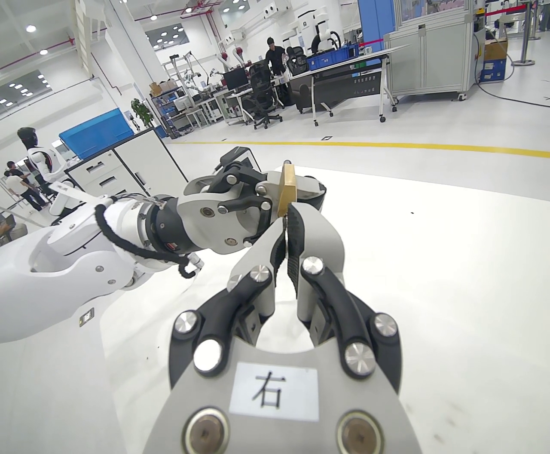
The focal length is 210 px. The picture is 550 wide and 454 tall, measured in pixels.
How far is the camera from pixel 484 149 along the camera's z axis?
4.967ft

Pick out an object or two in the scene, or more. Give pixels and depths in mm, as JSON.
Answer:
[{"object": "brass padlock", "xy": [288, 190], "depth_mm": 142}, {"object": "key", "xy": [284, 221], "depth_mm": 125}]

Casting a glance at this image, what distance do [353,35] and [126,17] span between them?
16.534 feet

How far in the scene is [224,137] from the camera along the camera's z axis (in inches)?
185.58

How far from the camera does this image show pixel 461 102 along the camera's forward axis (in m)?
2.206

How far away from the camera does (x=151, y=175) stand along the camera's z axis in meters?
2.007

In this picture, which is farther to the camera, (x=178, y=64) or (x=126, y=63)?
(x=178, y=64)

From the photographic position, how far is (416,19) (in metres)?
2.237

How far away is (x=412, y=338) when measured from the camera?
21.0 centimetres

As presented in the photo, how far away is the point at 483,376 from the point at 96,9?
6.447m

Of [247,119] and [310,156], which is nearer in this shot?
[310,156]

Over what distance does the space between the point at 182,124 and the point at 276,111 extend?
9.121 ft

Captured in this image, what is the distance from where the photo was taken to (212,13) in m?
5.816

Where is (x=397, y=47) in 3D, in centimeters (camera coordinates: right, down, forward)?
(145.9, -202.4, 238.1)

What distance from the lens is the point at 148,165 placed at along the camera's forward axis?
77.11 inches

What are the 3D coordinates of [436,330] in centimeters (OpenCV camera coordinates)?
(17.0, 12.3, 20.8)

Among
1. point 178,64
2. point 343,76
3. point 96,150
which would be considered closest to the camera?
point 96,150

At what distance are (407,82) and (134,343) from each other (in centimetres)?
365.3
